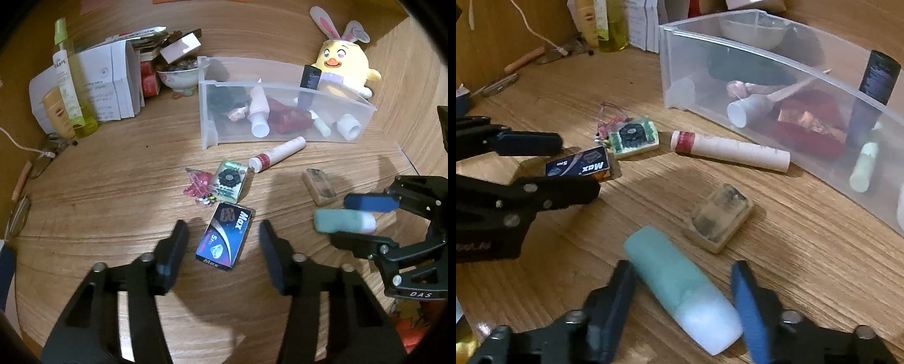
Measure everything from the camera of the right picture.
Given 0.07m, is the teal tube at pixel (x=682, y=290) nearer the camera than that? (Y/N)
N
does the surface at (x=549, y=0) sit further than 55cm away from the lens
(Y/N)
N
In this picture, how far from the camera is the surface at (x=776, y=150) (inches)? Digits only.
6.6
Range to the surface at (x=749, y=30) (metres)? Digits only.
0.260
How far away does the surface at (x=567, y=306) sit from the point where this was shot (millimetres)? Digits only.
112
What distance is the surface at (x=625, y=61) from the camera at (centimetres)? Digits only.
32.3
